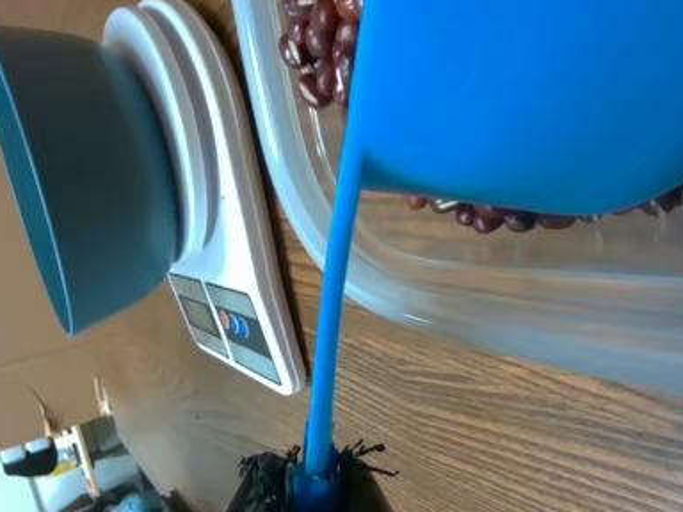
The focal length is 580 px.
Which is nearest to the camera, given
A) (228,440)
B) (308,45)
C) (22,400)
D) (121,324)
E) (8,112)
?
(308,45)

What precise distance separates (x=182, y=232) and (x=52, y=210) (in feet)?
0.246

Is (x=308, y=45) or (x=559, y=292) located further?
(x=559, y=292)

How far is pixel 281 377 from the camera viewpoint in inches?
12.03

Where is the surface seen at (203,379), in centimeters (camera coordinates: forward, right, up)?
(48.7, -11.8, -10.6)

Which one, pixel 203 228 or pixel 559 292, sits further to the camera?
pixel 203 228

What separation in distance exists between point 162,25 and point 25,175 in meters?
0.158

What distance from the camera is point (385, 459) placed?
0.881ft

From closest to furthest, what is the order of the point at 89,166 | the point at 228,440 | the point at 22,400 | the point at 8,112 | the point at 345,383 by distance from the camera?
the point at 89,166 → the point at 345,383 → the point at 8,112 → the point at 228,440 → the point at 22,400

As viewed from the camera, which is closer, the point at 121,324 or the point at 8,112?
the point at 8,112

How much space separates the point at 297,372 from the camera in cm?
30.5

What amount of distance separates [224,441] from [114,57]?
325mm

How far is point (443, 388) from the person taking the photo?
8.61 inches

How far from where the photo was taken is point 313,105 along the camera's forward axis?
12.2cm

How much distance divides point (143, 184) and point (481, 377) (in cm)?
17.5

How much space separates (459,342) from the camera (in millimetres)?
205

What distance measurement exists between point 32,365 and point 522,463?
1.017 meters

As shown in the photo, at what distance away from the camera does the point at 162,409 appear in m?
0.659

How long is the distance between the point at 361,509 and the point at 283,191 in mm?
72

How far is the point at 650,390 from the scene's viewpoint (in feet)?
0.487

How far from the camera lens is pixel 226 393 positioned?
0.444 meters

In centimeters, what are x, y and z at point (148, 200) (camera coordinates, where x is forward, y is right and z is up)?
(27.3, -9.2, 2.7)

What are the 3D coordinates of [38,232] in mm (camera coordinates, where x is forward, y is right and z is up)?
(375, -200, 16)
